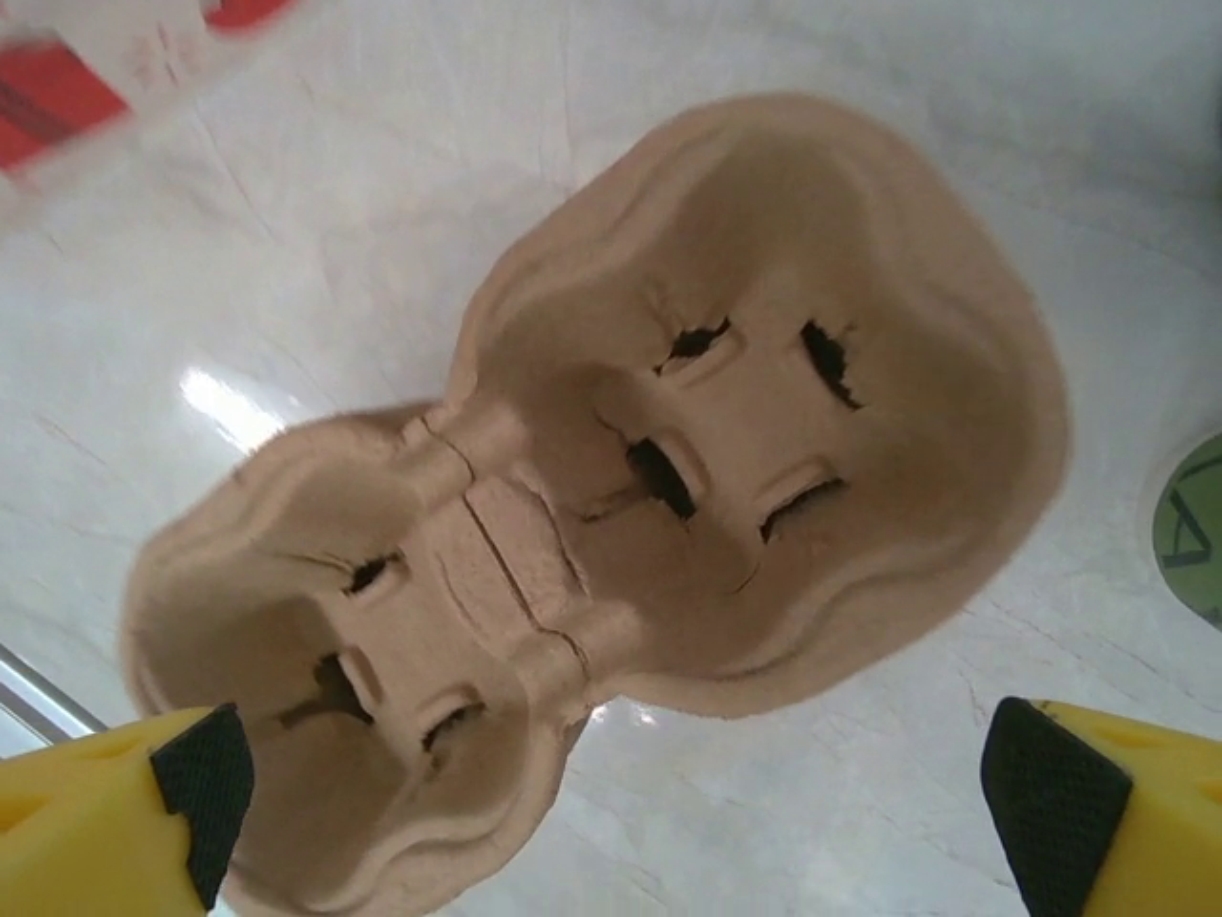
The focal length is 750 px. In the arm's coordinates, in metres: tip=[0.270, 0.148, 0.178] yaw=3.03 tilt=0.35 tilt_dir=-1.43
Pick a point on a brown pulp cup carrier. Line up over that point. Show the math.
Brown pulp cup carrier: at (631, 516)
Where the gripper would land: (641, 593)
Error right in the picture ~ -0.004 m
Error up in the picture ~ 0.014 m
Picture right, in the arm's axes = (cos(yaw), sin(yaw)) = (cos(3.03), sin(3.03)) = (-0.994, 0.111)
Picture up, in the arm's axes = (-sin(yaw), cos(yaw)) = (-0.111, -0.994)
Move = error right * picture right + error up * picture up = -0.004 * (-0.994, 0.111) + 0.014 * (-0.111, -0.994) = (0.002, -0.014) m
New position = tip + move = (0.270, 0.148) + (0.002, -0.014) = (0.272, 0.134) m
Length of the move = sqrt(0.002**2 + (-0.014)**2) = 0.014 m
Already lined up (within 0.02 m)? 0.014 < 0.02, so yes
